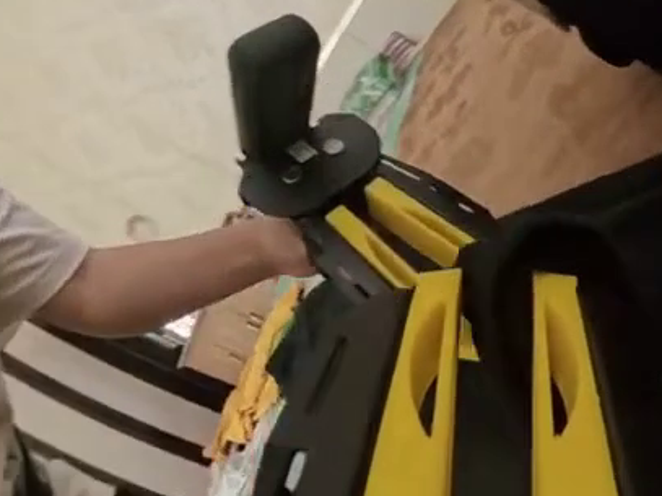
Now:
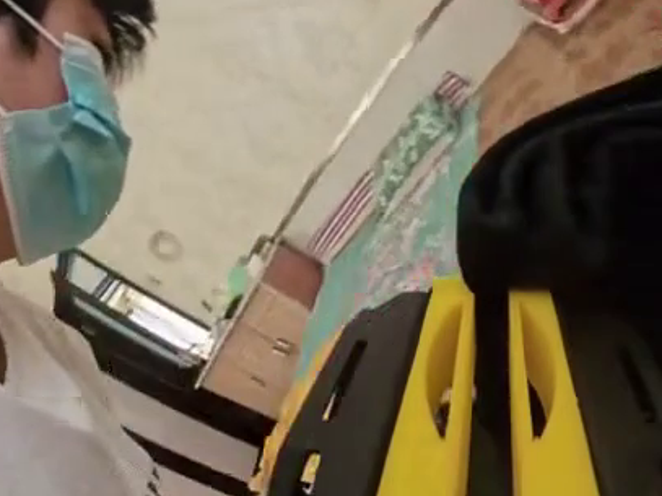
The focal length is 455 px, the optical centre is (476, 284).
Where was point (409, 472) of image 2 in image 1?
moved
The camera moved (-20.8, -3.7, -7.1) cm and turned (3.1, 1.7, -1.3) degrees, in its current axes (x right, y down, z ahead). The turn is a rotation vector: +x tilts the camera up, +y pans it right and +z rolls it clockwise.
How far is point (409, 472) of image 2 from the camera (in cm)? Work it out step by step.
Match in image 1: it moved, so can't triangulate
Depth ≈ 7.2 cm
